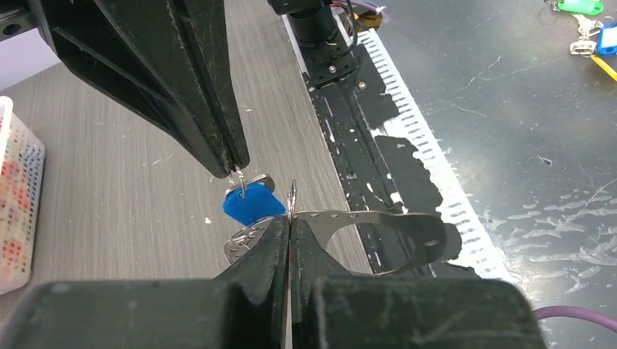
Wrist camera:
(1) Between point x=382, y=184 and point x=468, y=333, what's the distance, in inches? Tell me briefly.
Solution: The segment joining point x=382, y=184 and point x=468, y=333 has a length of 16.4 inches.
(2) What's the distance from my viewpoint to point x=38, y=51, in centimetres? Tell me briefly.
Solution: The distance between the lens and point x=38, y=51 is 76.1 centimetres.
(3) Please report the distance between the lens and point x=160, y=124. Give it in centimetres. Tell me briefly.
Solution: From the viewpoint of this photo, point x=160, y=124 is 14.5 centimetres away.
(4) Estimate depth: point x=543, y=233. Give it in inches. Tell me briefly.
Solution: In this image, the depth of point x=543, y=233 is roughly 14.6 inches.
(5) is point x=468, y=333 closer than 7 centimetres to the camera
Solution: Yep.
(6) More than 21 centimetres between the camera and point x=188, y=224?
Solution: Yep.
